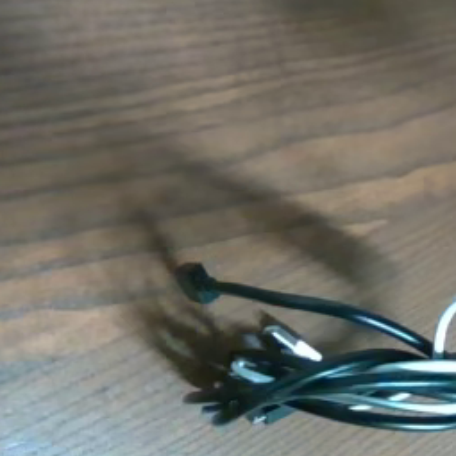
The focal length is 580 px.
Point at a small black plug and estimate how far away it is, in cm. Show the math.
Pixel: (195, 281)
Edge pixels: (181, 266), (212, 301)
Size in the image = sqrt((212 - 181)^2 + (301 - 266)^2) = 47 px
Real size: about 1.9 cm
Distance = focal length * real size / size in the image = 580 * 1.9 / 47 = 23.4 cm
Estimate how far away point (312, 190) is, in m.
0.279
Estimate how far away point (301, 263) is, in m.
0.272
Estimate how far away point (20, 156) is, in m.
0.213
